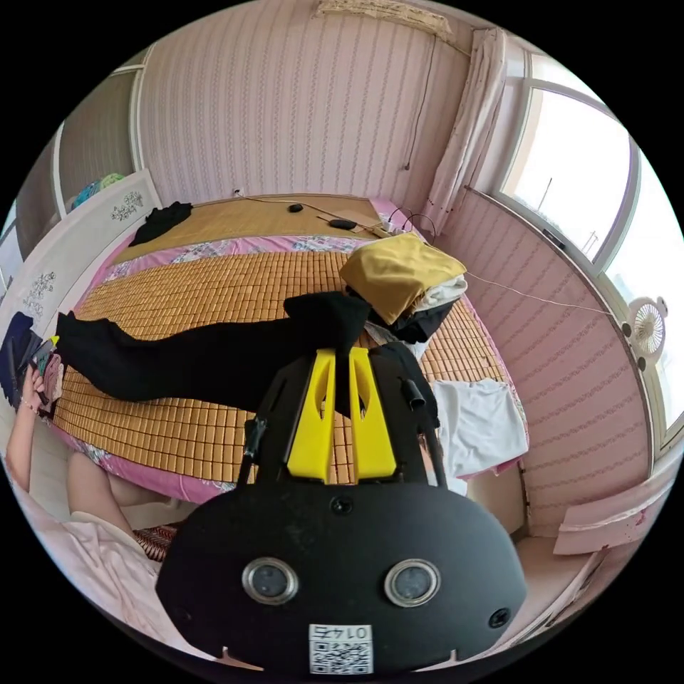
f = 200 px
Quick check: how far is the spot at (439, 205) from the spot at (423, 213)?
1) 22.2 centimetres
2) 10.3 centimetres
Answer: 1
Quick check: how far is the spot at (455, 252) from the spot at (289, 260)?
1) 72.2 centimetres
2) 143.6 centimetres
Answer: 2
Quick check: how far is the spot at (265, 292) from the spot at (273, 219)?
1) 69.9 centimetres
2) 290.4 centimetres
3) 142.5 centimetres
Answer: 1
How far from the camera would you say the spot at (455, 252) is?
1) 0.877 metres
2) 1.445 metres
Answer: 2
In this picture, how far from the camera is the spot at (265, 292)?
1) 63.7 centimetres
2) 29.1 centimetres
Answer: 1
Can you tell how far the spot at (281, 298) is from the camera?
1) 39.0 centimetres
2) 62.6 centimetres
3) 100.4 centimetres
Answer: 2
